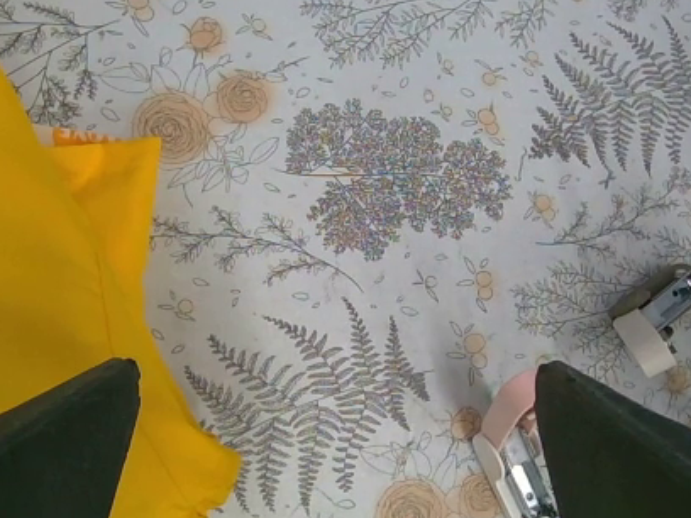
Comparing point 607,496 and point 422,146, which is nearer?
point 607,496

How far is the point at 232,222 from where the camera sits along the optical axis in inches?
13.51

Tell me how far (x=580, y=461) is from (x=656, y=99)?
0.365 meters

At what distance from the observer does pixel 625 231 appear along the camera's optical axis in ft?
1.303

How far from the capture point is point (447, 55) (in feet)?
1.277

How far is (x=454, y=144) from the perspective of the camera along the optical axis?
1.248 ft

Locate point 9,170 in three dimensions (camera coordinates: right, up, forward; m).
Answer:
(-0.131, 0.034, 0.257)

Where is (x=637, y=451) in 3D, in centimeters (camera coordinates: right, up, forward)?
(4.3, -2.8, 9.5)

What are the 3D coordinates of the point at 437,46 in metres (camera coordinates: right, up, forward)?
(0.054, 0.124, 0.389)

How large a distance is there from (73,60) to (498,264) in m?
0.251

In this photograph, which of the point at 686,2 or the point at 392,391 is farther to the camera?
the point at 686,2

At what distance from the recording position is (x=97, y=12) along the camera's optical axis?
346 mm

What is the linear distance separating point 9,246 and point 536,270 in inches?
10.65

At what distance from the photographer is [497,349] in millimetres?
365

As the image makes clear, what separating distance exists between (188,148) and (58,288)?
11.9 cm

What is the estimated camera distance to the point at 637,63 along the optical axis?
42.1cm

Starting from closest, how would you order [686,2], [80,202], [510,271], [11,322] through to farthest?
[11,322] → [80,202] → [510,271] → [686,2]

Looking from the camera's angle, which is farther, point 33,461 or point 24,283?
point 24,283

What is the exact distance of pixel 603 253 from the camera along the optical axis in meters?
0.391

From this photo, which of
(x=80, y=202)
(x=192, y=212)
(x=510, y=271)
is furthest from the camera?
(x=510, y=271)

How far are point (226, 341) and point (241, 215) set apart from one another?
0.065m

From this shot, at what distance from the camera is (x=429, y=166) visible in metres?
0.374

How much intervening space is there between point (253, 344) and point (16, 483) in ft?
0.791
